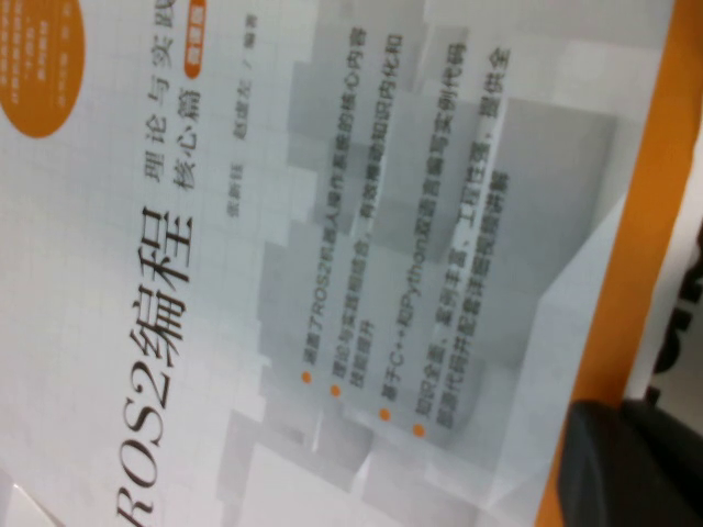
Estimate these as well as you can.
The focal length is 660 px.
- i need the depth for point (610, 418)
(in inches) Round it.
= 4
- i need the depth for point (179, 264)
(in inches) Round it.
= 6
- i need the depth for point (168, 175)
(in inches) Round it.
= 6
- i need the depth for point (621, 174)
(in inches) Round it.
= 4
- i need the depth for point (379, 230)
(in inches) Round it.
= 5
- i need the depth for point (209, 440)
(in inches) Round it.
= 7
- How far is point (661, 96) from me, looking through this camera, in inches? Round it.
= 4
